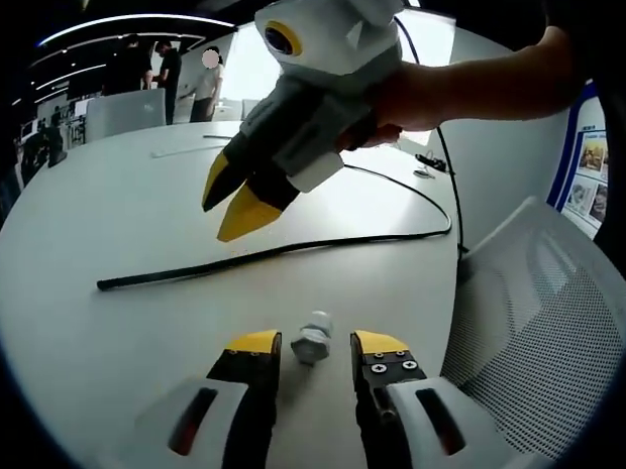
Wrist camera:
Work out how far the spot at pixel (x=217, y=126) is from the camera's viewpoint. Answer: 796 millimetres
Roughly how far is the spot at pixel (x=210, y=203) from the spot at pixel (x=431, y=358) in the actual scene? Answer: 207 millimetres
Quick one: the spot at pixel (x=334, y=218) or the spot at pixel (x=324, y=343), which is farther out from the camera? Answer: The spot at pixel (x=334, y=218)
